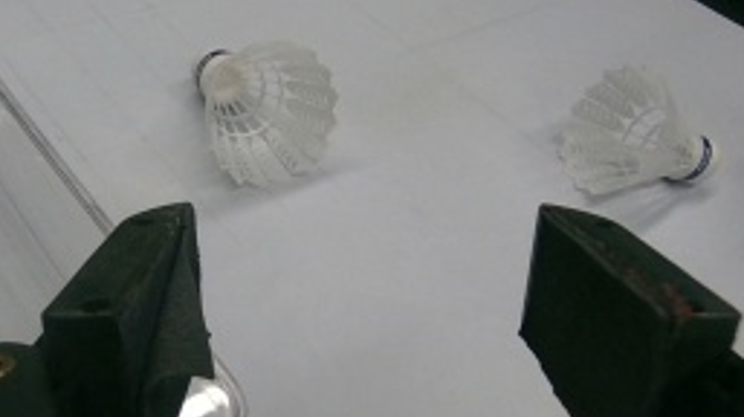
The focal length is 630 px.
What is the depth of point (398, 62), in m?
0.372
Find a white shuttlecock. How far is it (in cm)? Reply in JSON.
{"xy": [261, 82], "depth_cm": 29.4}
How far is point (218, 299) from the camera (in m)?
0.241
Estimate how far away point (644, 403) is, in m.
0.081
